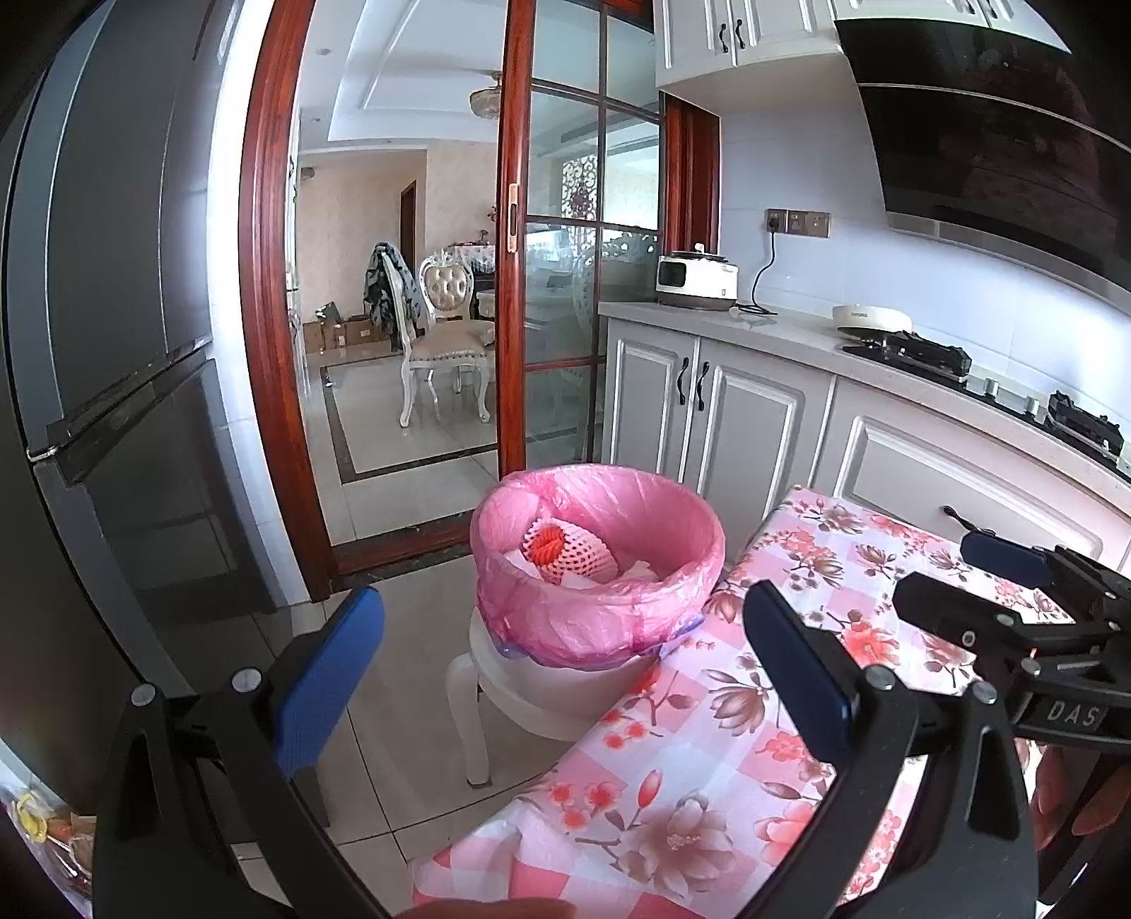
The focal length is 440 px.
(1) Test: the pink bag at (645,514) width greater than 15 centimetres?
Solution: Yes.
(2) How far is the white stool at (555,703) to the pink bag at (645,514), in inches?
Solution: 9.7 inches.
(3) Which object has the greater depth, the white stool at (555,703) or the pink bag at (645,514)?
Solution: The pink bag.
